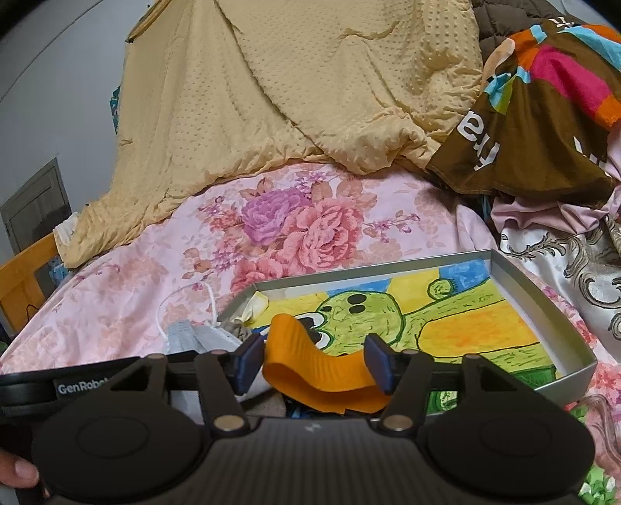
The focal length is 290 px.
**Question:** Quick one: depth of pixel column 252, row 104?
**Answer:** 652 mm or so.

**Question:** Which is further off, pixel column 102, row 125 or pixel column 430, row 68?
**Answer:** Pixel column 102, row 125 is further.

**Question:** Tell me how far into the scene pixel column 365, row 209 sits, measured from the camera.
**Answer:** It's roughly 495 mm from the lens.

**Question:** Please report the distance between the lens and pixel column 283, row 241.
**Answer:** Somewhere near 490 mm.

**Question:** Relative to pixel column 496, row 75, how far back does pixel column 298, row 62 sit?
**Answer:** It's 289 mm deeper.

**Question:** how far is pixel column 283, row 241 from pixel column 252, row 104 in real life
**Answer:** Just about 430 mm.

